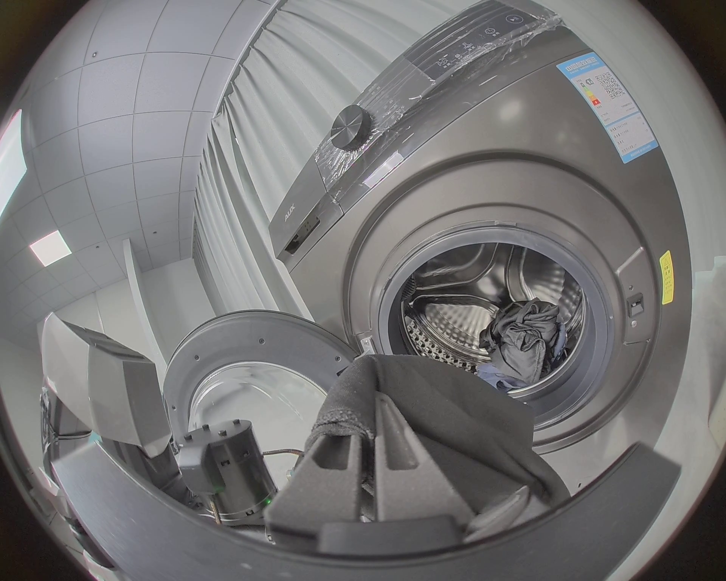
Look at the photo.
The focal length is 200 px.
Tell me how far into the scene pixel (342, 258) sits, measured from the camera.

It's about 29.6 centimetres away.

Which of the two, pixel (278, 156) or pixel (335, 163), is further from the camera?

Pixel (278, 156), by depth.

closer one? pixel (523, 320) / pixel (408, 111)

Pixel (408, 111), it seems.

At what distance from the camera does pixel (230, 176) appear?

About 124.5 centimetres.

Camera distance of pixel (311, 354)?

Around 30.2 centimetres.

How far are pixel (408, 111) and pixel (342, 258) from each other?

Looks like 21.1 centimetres.

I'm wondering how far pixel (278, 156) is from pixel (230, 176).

About 58.3 centimetres, straight-line.

